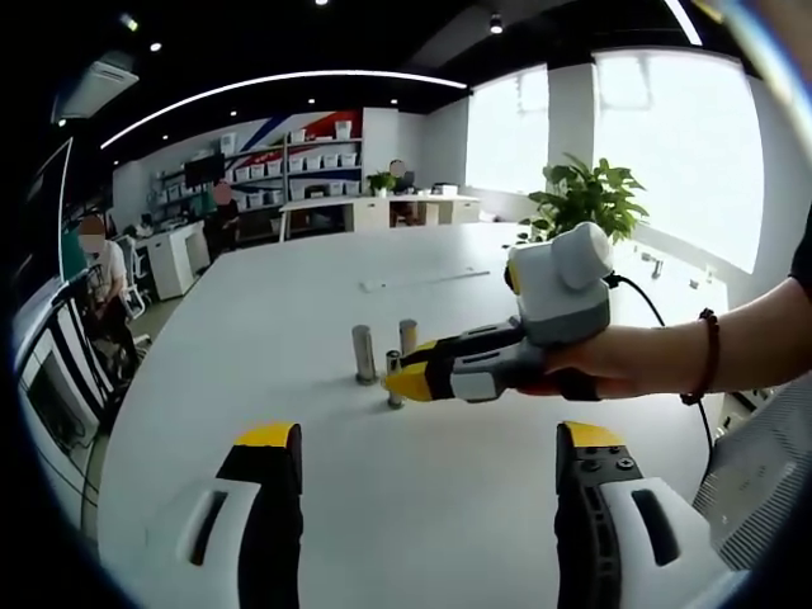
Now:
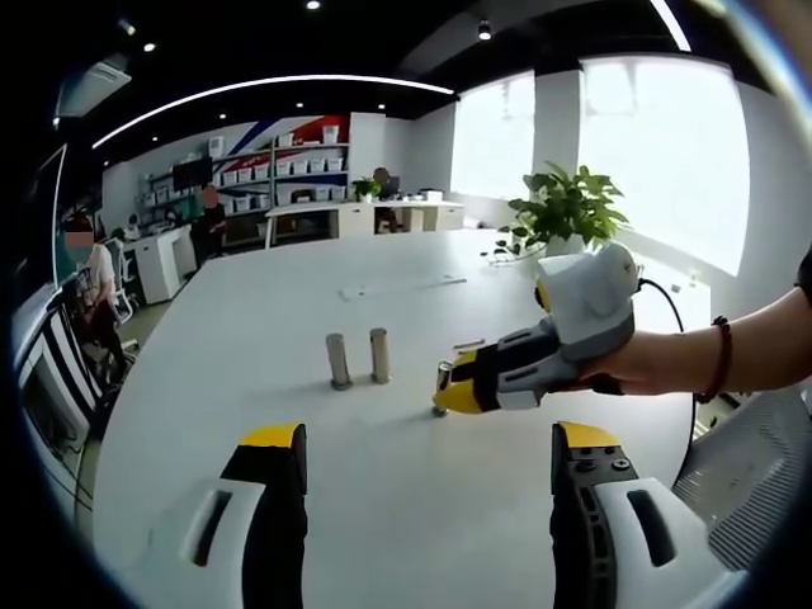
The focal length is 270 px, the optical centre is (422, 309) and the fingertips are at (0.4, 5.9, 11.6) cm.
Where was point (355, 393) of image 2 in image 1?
[380, 388]
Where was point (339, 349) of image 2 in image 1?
[365, 342]
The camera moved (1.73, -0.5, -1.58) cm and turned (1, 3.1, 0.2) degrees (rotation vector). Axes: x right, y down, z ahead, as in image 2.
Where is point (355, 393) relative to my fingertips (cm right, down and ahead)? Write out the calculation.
In image 1: (380, 388)
Lens distortion: too large to triangulate
Estimated depth: about 28.6 cm
Right of the camera: about -7.5 cm
Down from the camera: about 9.5 cm
Offset = (right, down, depth) - fingertips = (-7.5, 9.5, 28.6) - (0.4, 5.9, 11.6) = (-7.9, 3.6, 17.0) cm
Is that point where the fingertips would close? no
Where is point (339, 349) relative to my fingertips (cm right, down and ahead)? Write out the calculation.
In image 1: (365, 342)
Lens distortion: too large to triangulate
Estimated depth: about 27.2 cm
Right of the camera: about -8.7 cm
Down from the camera: about 4.2 cm
Offset = (right, down, depth) - fingertips = (-8.7, 4.2, 27.2) - (0.4, 5.9, 11.6) = (-9.1, -1.7, 15.6) cm
Is that point where the fingertips would close? no
